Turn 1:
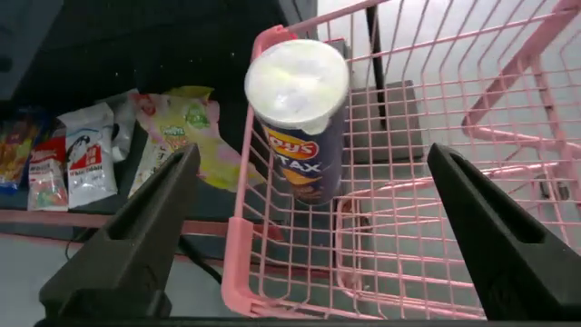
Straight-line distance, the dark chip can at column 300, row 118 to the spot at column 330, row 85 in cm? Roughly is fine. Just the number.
3
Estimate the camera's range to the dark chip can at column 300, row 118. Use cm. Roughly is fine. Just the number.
19
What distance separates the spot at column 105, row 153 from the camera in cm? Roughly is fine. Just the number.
63
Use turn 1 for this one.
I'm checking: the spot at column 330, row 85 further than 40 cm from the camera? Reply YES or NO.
NO
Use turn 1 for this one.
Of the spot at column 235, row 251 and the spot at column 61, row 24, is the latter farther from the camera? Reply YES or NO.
YES
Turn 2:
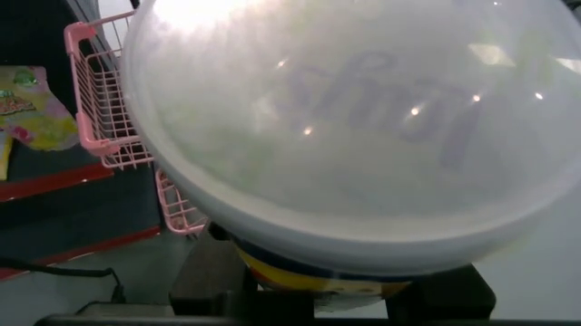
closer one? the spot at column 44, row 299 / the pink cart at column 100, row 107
pink cart at column 100, row 107
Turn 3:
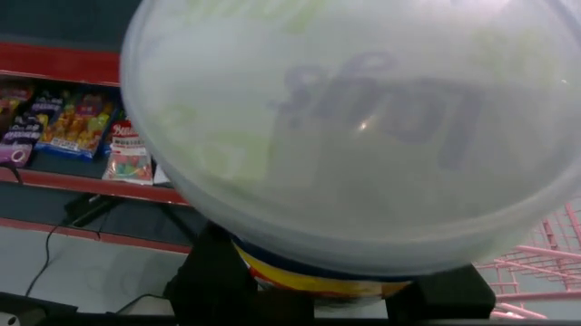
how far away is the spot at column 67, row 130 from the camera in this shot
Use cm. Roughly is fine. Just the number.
77
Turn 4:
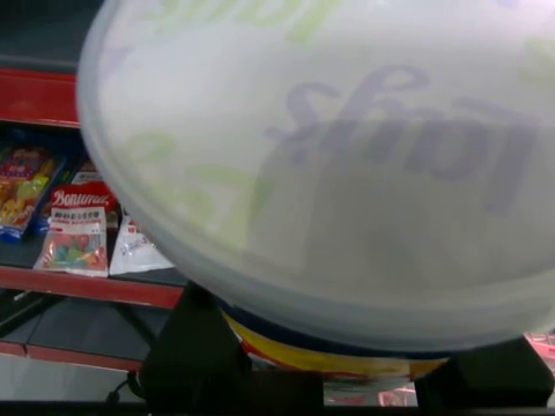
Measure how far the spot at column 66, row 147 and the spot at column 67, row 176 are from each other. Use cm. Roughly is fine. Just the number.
7
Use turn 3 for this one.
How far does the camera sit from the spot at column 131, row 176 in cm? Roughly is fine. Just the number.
73
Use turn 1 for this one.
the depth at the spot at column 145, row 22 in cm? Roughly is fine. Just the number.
52
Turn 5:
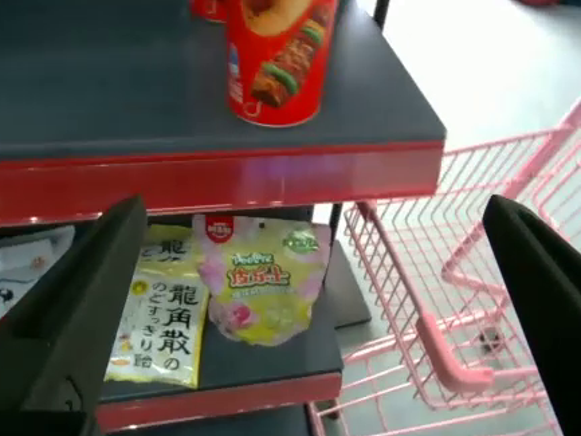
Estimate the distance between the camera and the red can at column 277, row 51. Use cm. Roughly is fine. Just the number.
26
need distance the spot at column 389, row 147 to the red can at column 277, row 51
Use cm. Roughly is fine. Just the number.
10
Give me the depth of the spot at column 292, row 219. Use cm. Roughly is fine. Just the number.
57
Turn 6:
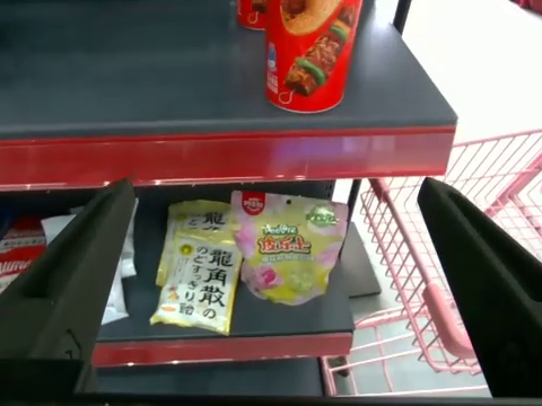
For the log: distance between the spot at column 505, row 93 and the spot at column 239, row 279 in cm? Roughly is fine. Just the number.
234
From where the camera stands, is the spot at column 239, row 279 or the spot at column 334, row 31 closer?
spot at column 334, row 31
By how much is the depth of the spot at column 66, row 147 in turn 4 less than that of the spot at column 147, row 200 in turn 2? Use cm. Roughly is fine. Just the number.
29
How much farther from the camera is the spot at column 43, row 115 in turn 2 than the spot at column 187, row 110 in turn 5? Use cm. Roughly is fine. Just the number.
32
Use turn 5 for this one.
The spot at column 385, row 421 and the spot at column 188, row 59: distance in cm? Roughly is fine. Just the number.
102
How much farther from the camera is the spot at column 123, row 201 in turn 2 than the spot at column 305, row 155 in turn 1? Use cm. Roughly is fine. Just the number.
82
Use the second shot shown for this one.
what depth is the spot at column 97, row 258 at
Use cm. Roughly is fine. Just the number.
108
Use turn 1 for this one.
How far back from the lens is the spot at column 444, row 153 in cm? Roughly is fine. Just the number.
11
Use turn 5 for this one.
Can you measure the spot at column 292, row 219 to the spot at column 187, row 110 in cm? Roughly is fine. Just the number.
29
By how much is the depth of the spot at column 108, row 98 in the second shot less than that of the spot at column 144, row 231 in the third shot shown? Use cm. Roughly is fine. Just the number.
45
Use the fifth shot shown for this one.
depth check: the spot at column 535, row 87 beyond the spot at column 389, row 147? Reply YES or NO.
YES
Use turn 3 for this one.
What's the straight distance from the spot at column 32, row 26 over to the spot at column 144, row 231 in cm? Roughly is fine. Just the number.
85
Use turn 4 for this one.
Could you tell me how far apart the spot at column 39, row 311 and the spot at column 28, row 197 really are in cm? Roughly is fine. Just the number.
47
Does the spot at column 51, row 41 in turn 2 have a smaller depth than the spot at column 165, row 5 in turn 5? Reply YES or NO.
NO
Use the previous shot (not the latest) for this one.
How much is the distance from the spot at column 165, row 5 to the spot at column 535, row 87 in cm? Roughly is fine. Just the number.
261
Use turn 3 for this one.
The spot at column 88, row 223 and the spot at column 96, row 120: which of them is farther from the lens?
spot at column 88, row 223
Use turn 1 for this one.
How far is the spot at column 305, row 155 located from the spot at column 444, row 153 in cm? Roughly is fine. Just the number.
13
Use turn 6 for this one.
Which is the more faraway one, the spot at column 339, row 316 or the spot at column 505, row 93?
spot at column 505, row 93
